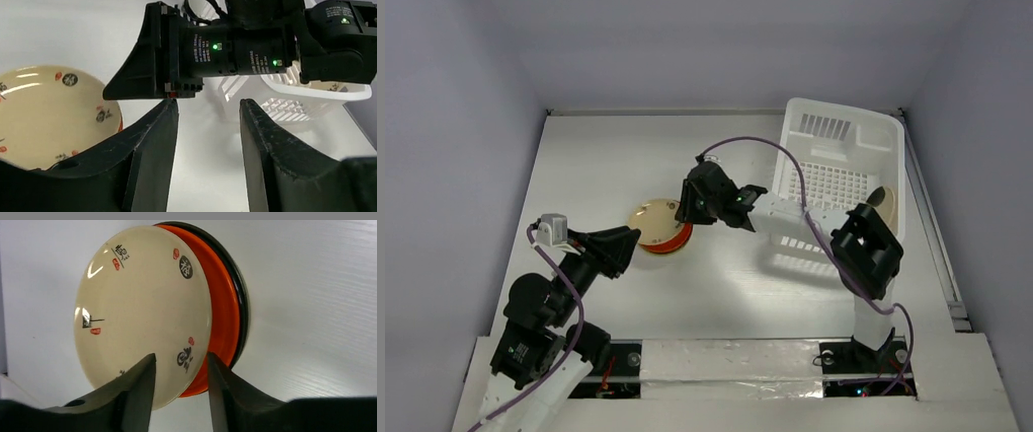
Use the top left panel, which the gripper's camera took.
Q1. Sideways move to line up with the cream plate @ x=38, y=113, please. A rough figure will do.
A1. Left by 8 inches.

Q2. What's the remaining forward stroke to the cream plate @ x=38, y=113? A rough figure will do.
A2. 5 inches.

